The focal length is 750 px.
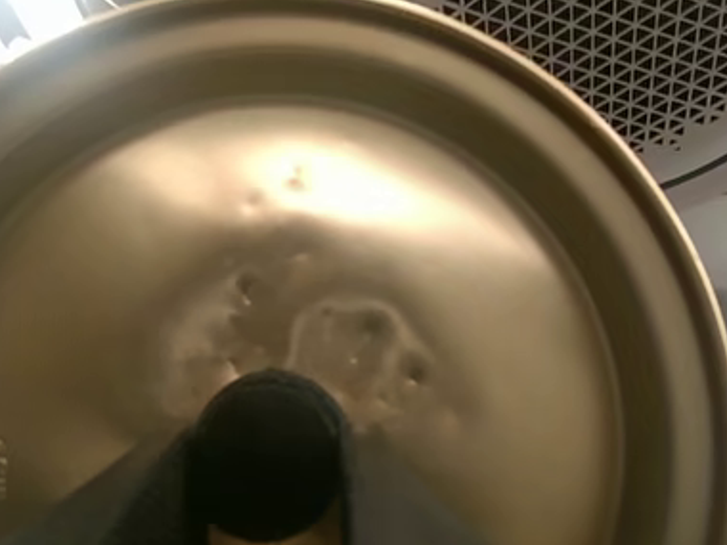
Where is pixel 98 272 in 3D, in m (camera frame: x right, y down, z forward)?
(-0.052, 0.000, 0.144)

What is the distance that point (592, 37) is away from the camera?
1120 millimetres

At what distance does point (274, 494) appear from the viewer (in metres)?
0.123

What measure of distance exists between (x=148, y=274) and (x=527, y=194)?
0.076 meters

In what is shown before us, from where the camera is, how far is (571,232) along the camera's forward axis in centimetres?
14.5

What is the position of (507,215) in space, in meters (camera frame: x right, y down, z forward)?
(0.028, -0.011, 0.147)

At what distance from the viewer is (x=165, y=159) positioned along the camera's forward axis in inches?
5.74

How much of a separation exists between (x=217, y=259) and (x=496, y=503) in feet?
0.234

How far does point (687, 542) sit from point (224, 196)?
0.358 ft

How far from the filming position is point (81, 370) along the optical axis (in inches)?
5.63

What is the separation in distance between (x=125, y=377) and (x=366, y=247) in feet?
0.173

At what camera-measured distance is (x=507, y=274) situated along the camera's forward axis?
0.479 ft

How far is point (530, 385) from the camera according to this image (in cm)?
14.5

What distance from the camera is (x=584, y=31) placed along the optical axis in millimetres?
1112
